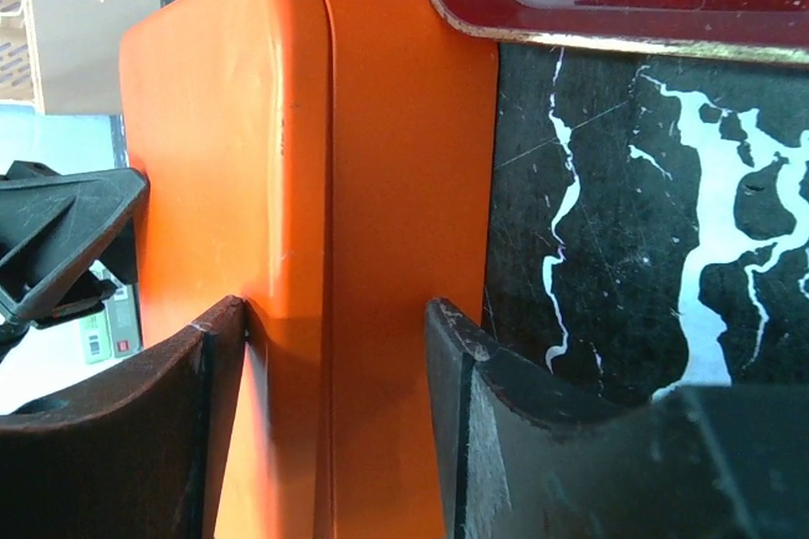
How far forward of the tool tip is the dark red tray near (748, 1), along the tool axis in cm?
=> 1.1cm
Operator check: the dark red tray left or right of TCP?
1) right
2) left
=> 1) right
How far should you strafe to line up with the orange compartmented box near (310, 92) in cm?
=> left 0.4cm
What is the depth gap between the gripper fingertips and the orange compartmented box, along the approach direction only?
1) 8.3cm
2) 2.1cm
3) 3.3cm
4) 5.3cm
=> 2) 2.1cm
